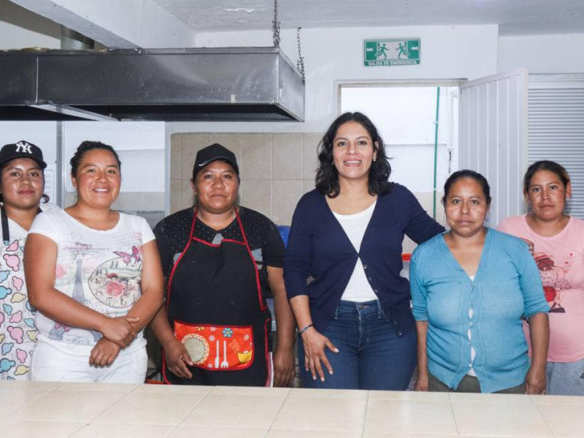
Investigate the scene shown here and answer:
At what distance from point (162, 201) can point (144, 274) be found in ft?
6.14

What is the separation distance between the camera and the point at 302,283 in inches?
79.1

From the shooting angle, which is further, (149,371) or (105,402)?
(149,371)

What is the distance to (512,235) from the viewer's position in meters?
2.14

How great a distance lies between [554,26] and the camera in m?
4.31

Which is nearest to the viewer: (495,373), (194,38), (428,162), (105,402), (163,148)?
(105,402)

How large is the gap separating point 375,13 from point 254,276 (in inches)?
91.4

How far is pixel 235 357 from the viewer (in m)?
2.14

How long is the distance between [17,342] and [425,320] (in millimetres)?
1245

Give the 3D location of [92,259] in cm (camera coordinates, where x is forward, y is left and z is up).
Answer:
(190, 56, -11)

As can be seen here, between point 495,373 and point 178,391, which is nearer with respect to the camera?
point 178,391

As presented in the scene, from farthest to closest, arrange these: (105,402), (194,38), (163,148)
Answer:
(194,38) → (163,148) → (105,402)

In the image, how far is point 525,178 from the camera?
2.36 m

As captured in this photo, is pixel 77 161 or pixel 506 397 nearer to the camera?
pixel 506 397

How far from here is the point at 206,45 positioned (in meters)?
4.44

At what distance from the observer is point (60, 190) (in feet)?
11.6

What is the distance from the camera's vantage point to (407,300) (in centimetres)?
202

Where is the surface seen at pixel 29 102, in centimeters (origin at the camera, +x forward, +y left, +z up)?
(218, 85, 38)

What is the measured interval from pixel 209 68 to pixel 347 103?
213 inches

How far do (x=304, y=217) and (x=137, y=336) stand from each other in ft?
2.00

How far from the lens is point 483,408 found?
1.39 metres

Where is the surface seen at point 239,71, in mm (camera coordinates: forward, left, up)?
(2133, 165, 467)

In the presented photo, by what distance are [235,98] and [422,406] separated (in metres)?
1.16
